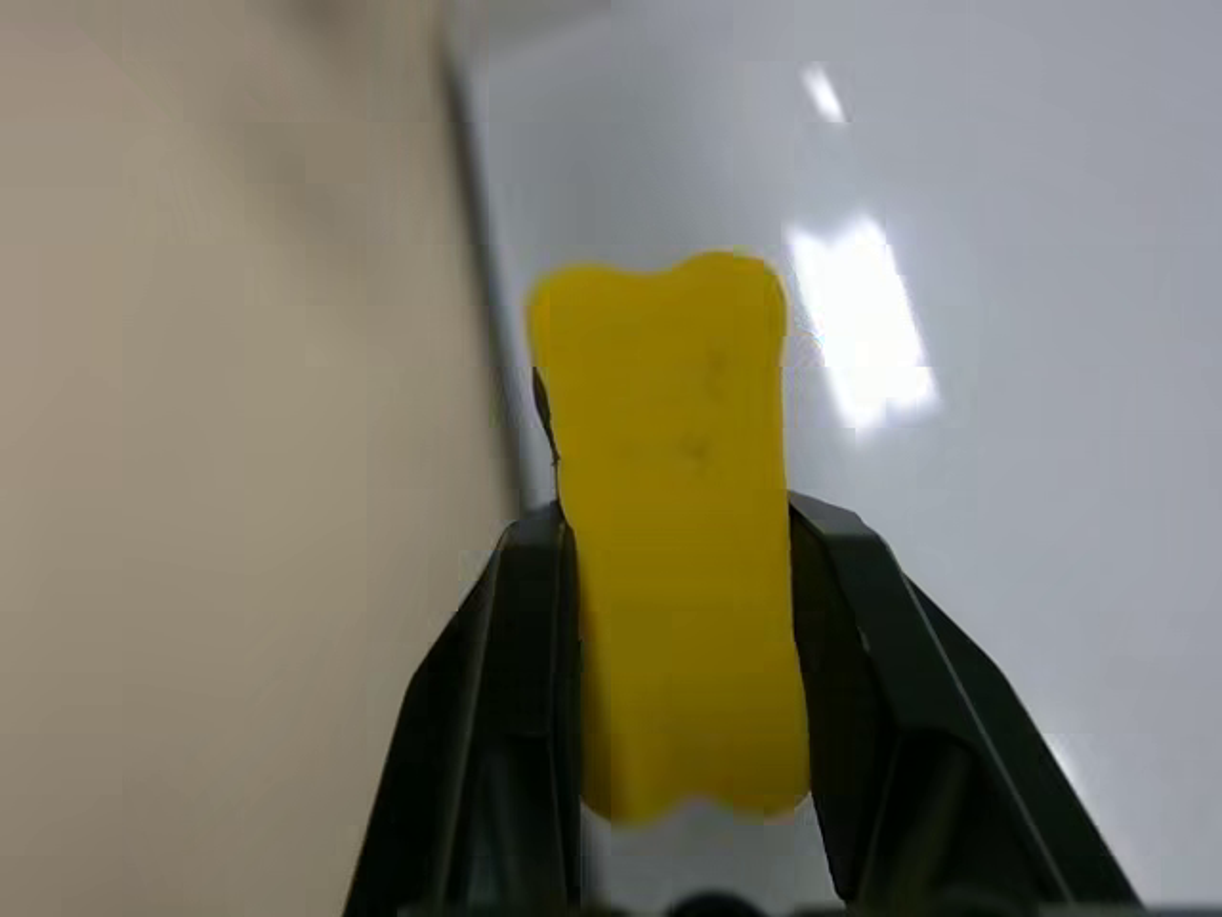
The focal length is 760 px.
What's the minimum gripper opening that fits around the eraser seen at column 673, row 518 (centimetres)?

~2.4 centimetres

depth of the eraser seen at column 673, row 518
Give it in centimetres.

~8.4 centimetres

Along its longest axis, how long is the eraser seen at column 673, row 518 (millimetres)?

~61 millimetres

